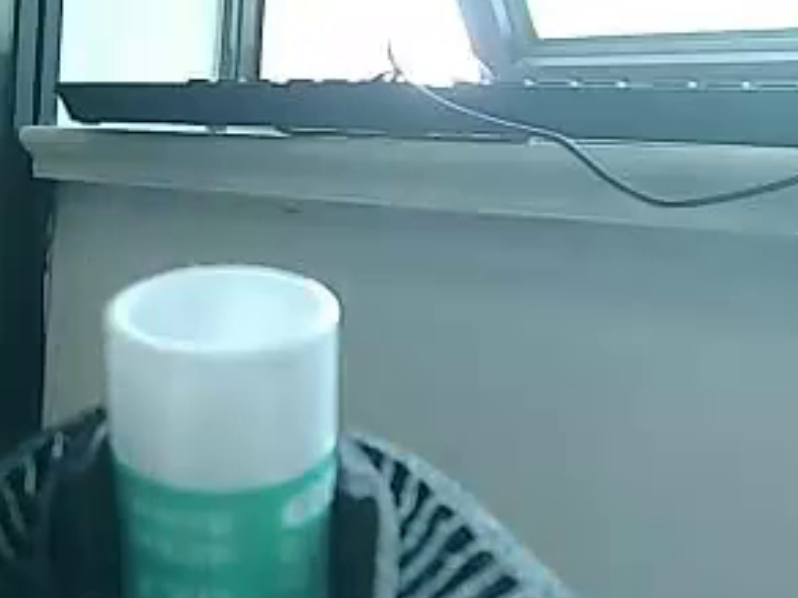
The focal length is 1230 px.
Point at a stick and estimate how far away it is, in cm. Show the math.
Position in the image: (219, 572)
Endpoints: (121, 566), (329, 566)
Size in the image = 329 − 121 = 208 px
Actual size ≈ 1.9 cm
Depth = focal length × actual size / size in the image = 1230 × 1.9 / 208 = 11.2 cm
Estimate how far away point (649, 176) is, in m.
0.461
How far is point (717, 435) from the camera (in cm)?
46.4
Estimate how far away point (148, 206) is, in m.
0.705
